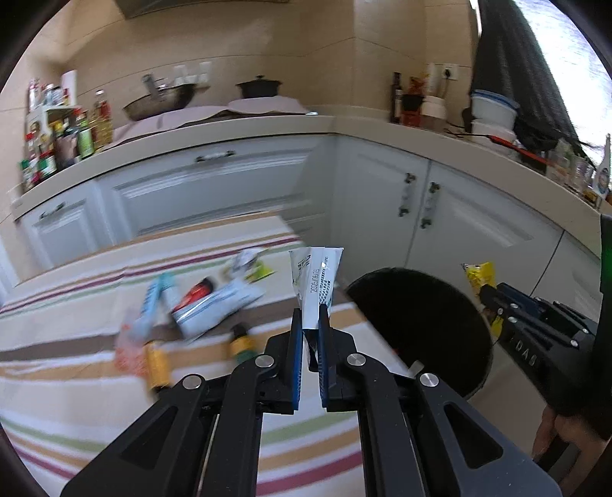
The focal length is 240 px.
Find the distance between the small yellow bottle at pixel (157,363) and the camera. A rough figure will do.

6 inches.

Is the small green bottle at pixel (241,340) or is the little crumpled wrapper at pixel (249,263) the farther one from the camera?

The little crumpled wrapper.

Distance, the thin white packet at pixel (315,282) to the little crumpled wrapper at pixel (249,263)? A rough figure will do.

7 inches.

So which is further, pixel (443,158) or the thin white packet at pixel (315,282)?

Pixel (443,158).

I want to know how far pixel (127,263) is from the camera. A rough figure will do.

12 inches.

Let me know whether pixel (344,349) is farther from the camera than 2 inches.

Yes.

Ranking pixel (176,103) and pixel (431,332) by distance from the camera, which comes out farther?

Pixel (176,103).

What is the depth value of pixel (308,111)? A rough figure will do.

29 inches.

